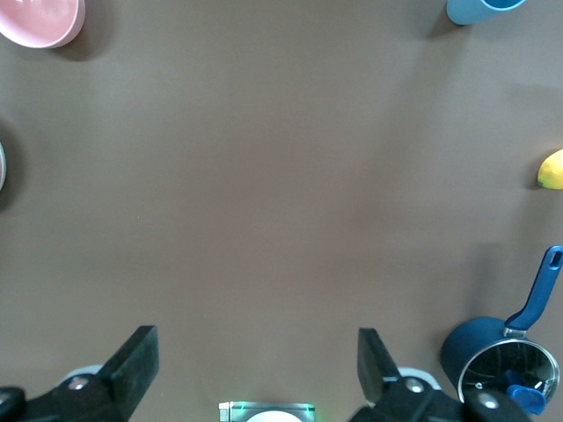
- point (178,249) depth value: 61 centimeters
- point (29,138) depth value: 56 centimeters
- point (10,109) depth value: 55 centimeters
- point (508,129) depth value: 56 centimeters
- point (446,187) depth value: 59 centimeters
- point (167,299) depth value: 63 centimeters
